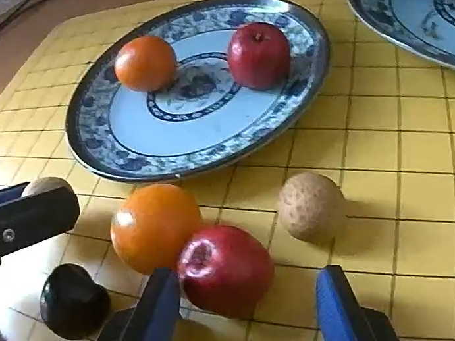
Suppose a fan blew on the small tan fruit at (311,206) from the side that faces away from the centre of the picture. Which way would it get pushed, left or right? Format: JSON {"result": "left"}
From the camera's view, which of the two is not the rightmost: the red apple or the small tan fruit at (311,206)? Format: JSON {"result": "the red apple"}
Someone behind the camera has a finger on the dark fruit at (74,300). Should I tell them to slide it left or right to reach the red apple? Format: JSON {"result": "right"}
